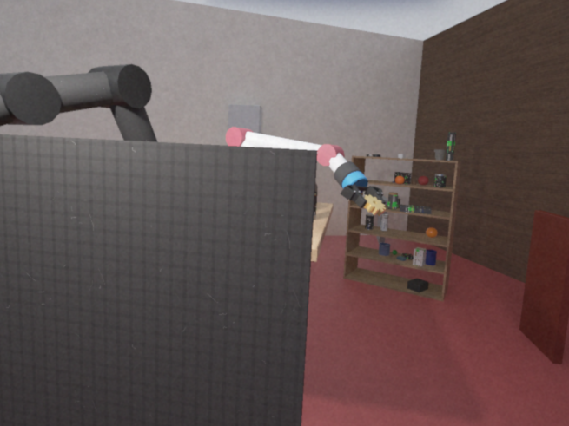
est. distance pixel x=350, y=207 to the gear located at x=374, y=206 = 2004 millimetres
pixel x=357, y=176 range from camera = 837 millimetres
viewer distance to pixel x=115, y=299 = 539 millimetres
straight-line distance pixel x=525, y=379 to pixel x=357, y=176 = 1502 millimetres
